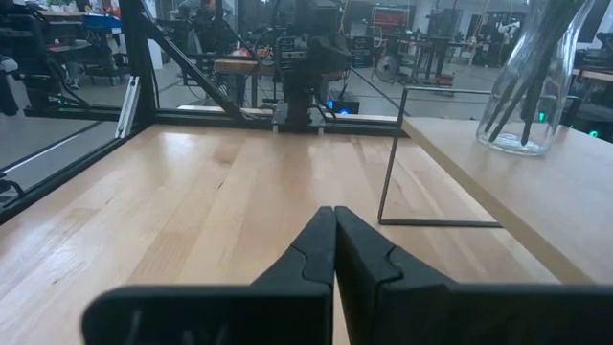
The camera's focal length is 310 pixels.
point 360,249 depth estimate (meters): 0.074
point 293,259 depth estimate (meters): 0.068
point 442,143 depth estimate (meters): 0.281
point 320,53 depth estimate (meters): 0.537
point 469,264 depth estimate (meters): 0.352
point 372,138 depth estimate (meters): 0.714
